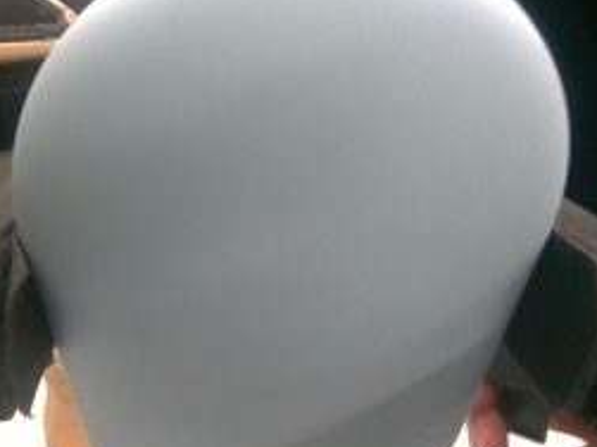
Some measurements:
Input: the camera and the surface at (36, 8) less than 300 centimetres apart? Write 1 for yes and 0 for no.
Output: 1
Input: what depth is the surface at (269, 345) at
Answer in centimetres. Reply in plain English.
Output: 7.5 centimetres, roughly.
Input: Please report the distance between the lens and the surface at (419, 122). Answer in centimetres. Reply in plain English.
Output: It's about 6.9 centimetres away.
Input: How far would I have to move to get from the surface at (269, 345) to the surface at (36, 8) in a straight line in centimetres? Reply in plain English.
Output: Around 188.7 centimetres.
